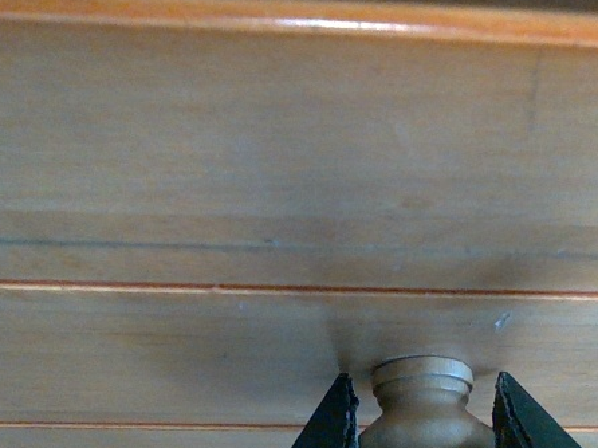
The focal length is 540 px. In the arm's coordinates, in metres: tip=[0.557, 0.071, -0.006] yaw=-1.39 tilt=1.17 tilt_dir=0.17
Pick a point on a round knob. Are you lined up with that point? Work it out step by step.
Round knob: pixel (425, 444)
Going straight down, the gripper lands at: (407, 389)
Gap right in the image ≈ 0.001 m
Gap up in the image ≈ -0.014 m
Image right, in the arm's axes = (cos(yaw), sin(yaw)) = (cos(-1.39), sin(-1.39)) = (0.180, -0.984)
Image up, in the arm's axes = (-sin(yaw), cos(yaw)) = (0.984, 0.180)
Move = gap right × image right + gap up × image up = 0.001 × (0.180, -0.984) + (-0.014) × (0.984, 0.180) = (-0.014, -0.004) m
Goal = tip + move = (0.557, 0.071) + (-0.014, -0.004) = (0.543, 0.067) m
Distance to move = √((-0.014)² + (-0.004)²) = 0.015 m
Lined up (within 0.02 m)? 0.015 < 0.02, so yes
